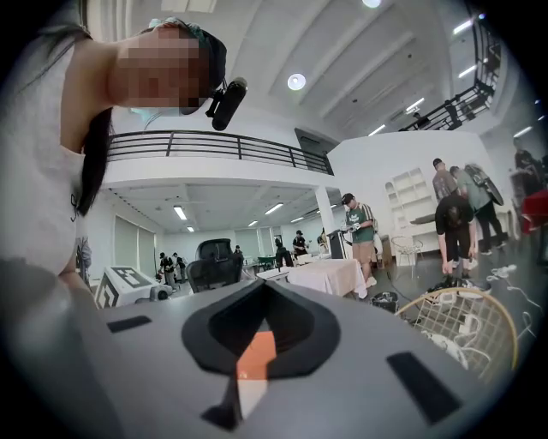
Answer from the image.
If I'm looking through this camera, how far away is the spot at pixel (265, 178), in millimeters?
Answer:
about 2650 millimeters
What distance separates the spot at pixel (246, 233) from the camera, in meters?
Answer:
about 5.587 meters
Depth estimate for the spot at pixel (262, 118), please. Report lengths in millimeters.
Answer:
about 3333 millimeters
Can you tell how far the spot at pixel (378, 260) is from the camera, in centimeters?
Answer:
about 211.8 centimeters
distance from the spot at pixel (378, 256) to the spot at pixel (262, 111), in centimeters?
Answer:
about 495.0 centimeters
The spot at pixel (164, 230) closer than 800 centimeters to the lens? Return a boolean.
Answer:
true
